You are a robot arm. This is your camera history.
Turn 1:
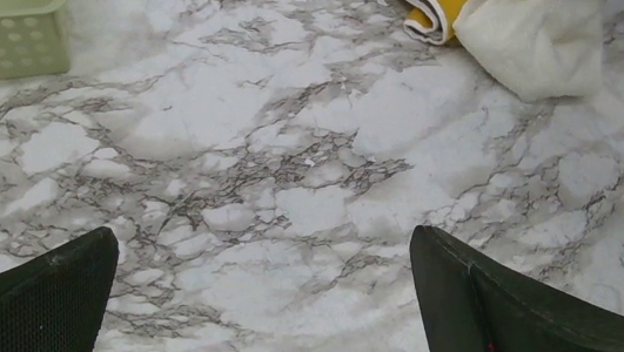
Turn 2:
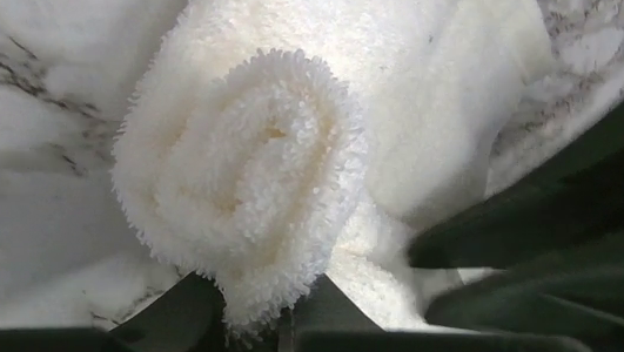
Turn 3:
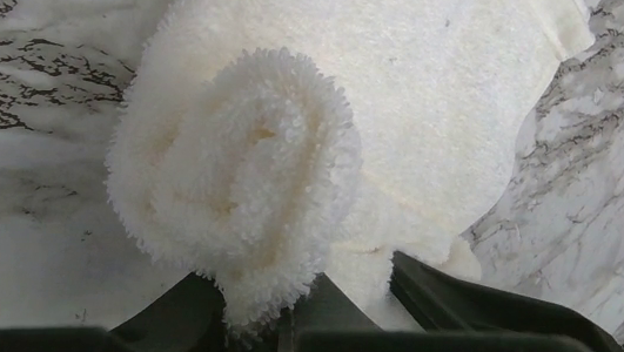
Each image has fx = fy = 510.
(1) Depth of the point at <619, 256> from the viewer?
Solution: 40.8 cm.
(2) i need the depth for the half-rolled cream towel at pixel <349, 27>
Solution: 15.2 cm.
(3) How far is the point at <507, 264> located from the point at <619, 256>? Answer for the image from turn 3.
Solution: 16.7 cm.
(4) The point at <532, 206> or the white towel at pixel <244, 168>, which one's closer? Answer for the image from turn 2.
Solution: The white towel at pixel <244, 168>.
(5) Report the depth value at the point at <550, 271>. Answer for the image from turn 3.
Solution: 34.2 cm.
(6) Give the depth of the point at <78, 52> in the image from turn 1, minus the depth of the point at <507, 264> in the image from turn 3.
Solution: 12.7 cm.
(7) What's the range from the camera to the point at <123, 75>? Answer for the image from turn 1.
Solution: 42.6 cm.
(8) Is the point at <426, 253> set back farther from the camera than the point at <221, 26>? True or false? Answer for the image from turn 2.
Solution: True.
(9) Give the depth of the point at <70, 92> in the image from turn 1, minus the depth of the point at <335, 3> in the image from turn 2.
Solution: 25.4 cm.
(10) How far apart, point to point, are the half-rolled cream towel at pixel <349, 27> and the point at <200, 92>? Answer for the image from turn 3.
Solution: 5.6 cm.
